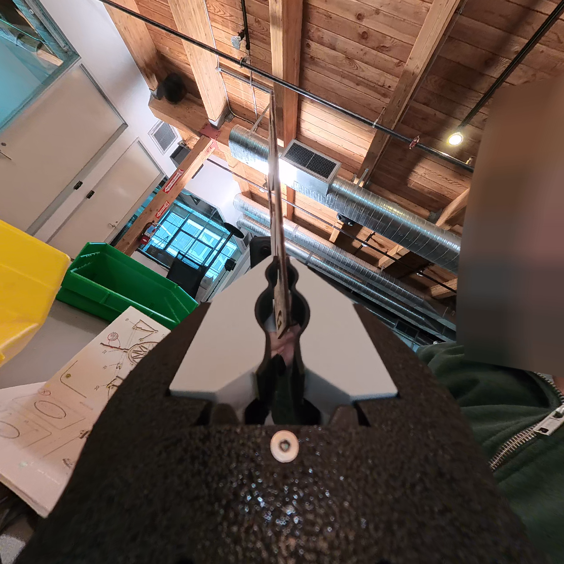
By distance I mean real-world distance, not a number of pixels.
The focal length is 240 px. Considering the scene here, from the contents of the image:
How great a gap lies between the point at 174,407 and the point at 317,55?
134.71 inches

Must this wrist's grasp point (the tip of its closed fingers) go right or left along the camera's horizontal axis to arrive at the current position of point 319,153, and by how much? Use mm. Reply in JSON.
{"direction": "right", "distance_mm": 451}

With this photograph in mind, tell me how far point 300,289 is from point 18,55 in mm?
4557

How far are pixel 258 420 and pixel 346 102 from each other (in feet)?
11.103

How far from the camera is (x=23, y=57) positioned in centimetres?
263.1

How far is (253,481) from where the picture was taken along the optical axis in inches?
1.76

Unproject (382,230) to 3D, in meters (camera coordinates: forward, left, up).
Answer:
(3.014, -1.278, 0.657)

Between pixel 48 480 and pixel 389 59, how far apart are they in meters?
3.171

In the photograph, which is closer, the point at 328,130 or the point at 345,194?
the point at 345,194

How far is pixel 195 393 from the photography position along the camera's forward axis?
0.208 ft

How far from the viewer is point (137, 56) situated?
340.7 cm

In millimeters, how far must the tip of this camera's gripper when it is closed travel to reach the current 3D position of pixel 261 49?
3719

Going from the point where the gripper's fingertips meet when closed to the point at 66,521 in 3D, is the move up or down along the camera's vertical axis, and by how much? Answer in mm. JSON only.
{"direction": "down", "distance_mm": 58}

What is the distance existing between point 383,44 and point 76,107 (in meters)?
3.870

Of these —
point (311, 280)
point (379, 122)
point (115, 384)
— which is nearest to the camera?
point (311, 280)

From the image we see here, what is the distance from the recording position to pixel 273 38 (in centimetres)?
218.1

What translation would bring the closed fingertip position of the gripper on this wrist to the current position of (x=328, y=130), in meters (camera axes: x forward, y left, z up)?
(3.029, -0.626, 2.024)

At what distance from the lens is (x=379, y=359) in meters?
0.073

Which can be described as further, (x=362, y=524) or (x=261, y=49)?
(x=261, y=49)

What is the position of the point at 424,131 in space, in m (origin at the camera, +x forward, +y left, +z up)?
(2.547, -1.529, 1.621)

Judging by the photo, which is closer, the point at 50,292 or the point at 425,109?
the point at 50,292

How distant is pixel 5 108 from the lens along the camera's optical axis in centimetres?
270.9

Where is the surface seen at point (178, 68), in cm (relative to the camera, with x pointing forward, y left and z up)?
(366.1, 160.6, 331.1)

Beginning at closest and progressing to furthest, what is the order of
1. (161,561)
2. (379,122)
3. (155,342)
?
(161,561)
(155,342)
(379,122)

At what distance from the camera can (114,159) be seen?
3.952 metres

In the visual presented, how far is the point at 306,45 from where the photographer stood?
244.6 centimetres

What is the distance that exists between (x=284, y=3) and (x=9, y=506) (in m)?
3.018
